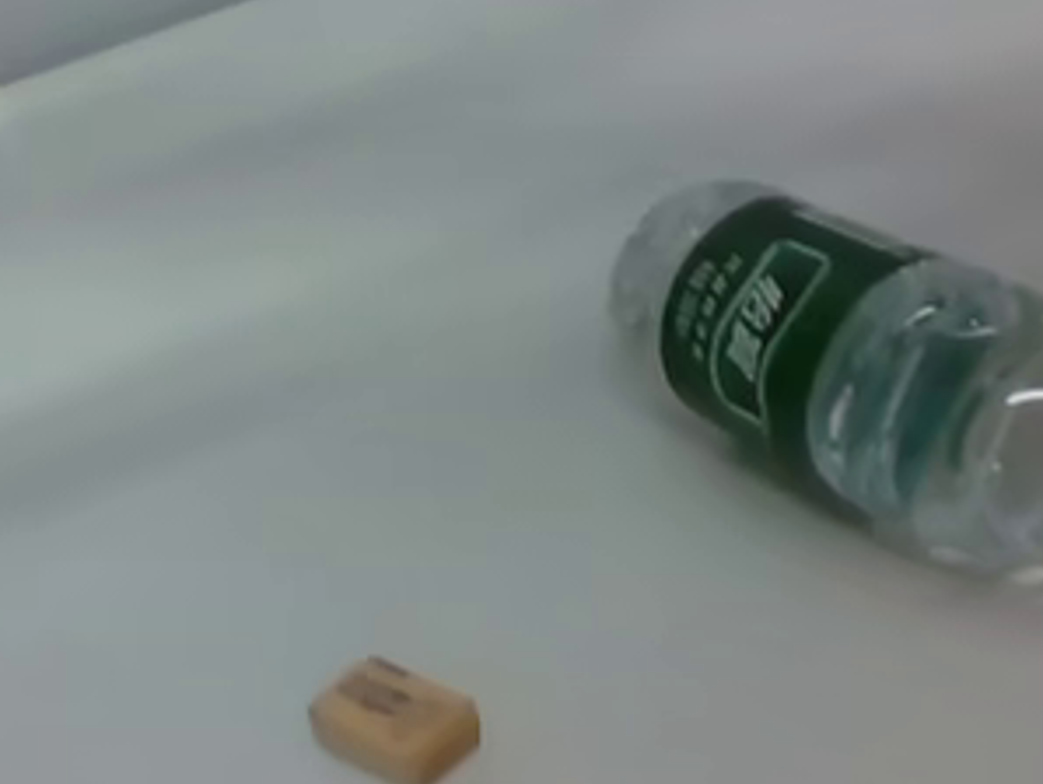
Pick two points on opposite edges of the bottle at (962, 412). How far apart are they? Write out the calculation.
Real span ≈ 6.3 cm
Edges: (899, 548), (1020, 288)
Apparent span = √((1020 - 899)² + (548 - 288)²) = 287 px
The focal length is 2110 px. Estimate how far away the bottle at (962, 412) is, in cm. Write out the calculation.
Depth = focal length × real span / apparent span = 2110 × 6.3 / 287 = 46.3 cm
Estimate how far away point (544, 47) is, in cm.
79.9
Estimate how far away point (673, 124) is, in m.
0.71
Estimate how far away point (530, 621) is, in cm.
49.7
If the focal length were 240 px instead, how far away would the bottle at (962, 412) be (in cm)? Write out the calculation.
Depth = focal length × real span / apparent span = 240 × 6.3 / 287 = 5.3 cm
